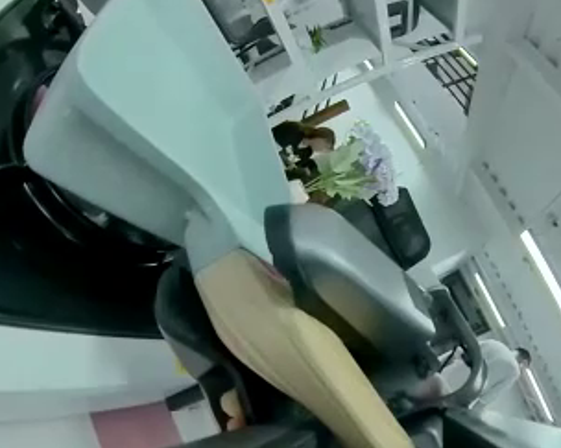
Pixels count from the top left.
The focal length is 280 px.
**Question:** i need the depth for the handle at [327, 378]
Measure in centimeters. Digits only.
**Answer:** 7.9

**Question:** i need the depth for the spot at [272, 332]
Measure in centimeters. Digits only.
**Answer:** 9.2

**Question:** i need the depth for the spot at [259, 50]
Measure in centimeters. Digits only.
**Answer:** 182.3

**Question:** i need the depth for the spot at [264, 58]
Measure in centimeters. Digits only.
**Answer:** 173.6

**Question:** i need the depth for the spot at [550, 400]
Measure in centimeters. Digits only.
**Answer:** 236.5

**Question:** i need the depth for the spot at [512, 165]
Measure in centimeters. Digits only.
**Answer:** 248.1

